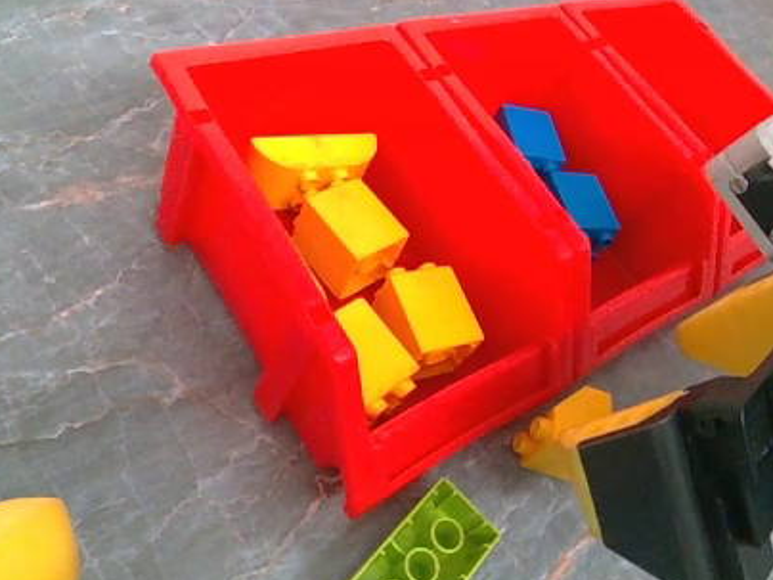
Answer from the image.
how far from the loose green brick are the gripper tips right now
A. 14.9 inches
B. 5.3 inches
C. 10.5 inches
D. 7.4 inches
D
